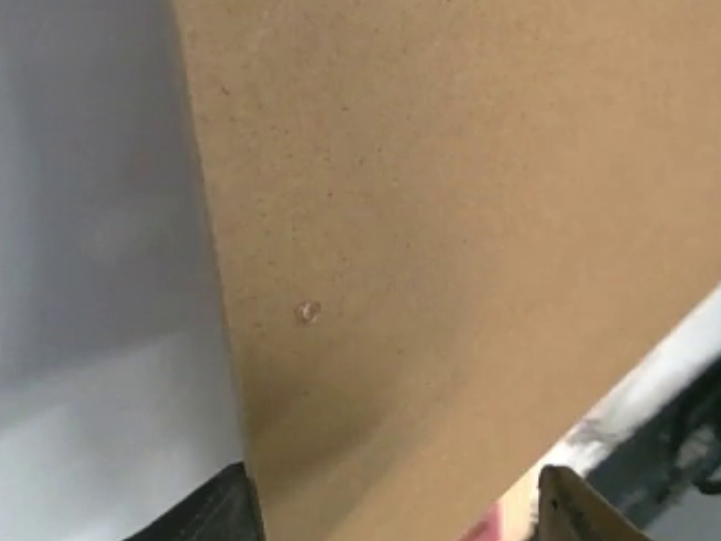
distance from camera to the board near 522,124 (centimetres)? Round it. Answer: 15
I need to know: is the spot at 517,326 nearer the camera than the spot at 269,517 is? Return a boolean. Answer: False
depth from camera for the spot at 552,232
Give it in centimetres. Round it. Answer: 18
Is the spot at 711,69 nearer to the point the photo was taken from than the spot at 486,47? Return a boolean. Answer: False
